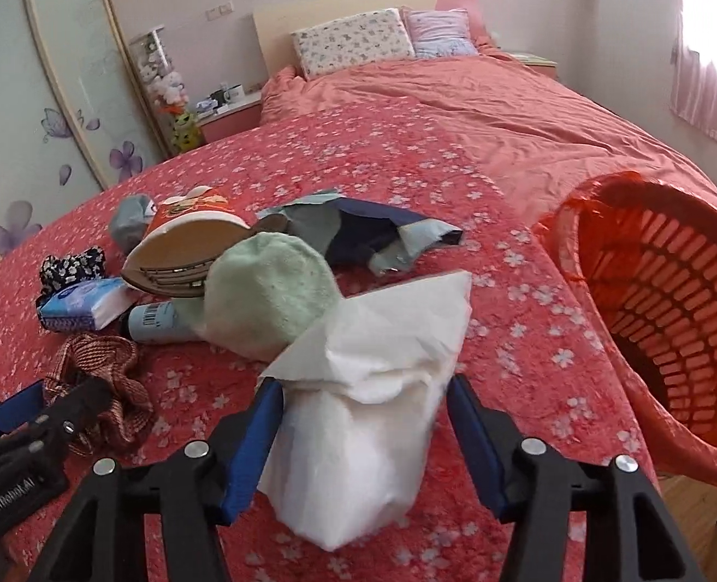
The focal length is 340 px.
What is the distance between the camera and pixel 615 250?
0.851 ft

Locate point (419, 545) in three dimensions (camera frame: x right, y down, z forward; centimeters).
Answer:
(2.0, 8.7, 8.9)

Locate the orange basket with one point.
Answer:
(695, 313)

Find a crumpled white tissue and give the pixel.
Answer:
(368, 406)

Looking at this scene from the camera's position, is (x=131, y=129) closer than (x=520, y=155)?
No

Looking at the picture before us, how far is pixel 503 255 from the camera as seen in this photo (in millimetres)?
171

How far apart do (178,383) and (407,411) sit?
0.122m

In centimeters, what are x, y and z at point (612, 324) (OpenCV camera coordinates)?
(31.3, 3.9, 32.7)

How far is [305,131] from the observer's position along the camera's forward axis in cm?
34.3

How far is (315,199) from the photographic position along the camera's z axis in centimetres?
18.3

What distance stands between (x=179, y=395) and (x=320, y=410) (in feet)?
0.323

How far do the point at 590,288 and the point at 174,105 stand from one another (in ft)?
7.112

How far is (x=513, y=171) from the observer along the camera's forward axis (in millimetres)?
649

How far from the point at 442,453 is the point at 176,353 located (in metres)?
0.143

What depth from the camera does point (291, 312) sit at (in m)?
0.115

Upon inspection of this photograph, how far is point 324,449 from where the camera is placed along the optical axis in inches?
3.32

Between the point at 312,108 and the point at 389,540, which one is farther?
the point at 312,108

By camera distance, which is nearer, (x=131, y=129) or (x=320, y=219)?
(x=320, y=219)

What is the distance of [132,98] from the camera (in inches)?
57.45
